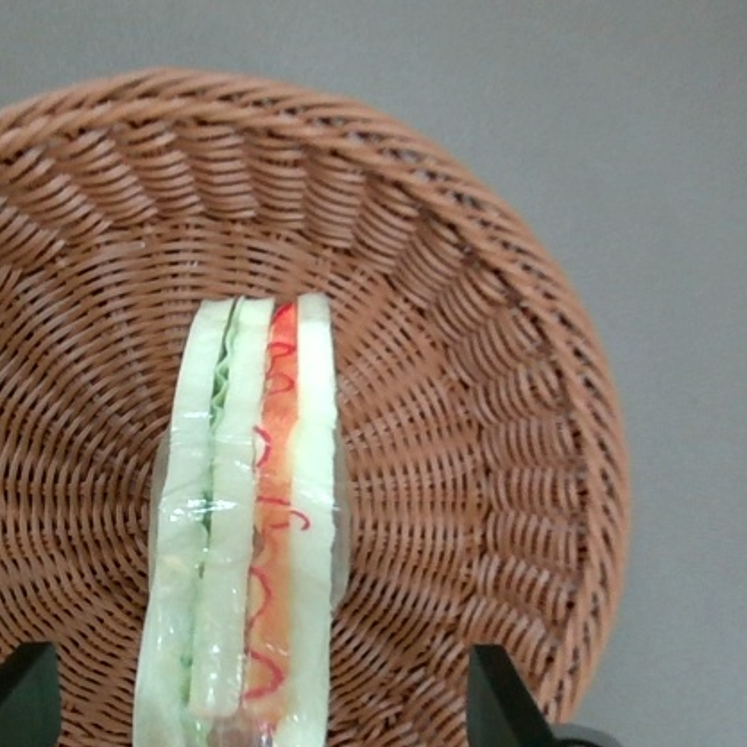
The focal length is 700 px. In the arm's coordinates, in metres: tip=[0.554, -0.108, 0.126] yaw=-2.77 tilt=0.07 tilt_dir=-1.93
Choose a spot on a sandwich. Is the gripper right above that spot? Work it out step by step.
Sandwich: at (242, 549)
Where the gripper would land: (269, 637)
Gap right in the image ≈ -0.007 m
Gap up in the image ≈ 0.019 m
Image right, in the arm's axes = (cos(yaw), sin(yaw)) = (cos(-2.77), sin(-2.77)) = (-0.932, -0.363)
Image up, in the arm's axes = (-sin(yaw), cos(yaw)) = (0.363, -0.932)
Move = gap right * image right + gap up * image up = -0.007 * (-0.932, -0.363) + 0.019 * (0.363, -0.932) = (0.013, -0.015) m
Target = tip + move = (0.554, -0.108) + (0.013, -0.015) = (0.567, -0.123) m
Length of the move = sqrt(0.013^2 + (-0.015)^2) = 0.01985 m
Lined up (within 0.02 m)? 0.01985 < 0.02, so yes
